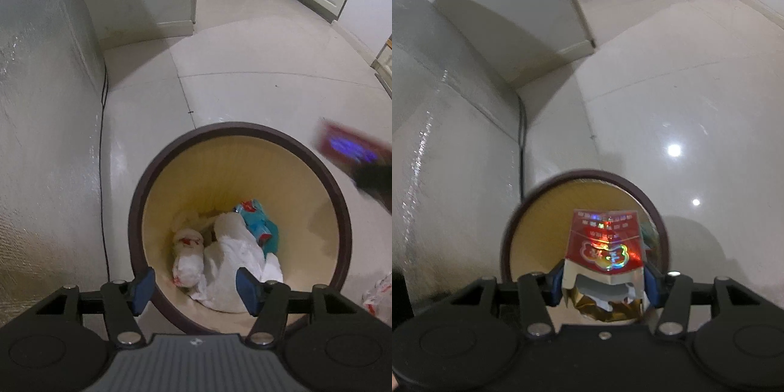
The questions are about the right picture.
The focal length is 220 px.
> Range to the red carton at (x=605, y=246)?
12.7 centimeters
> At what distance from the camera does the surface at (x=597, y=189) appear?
34.2 centimeters
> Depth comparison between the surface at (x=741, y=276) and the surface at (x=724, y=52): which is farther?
the surface at (x=724, y=52)
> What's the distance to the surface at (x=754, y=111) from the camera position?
51.6 centimeters
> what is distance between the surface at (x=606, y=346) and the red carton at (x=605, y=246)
7.9 centimeters
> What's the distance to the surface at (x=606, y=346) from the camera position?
4.8 centimeters
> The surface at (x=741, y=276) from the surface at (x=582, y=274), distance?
48.0 centimeters
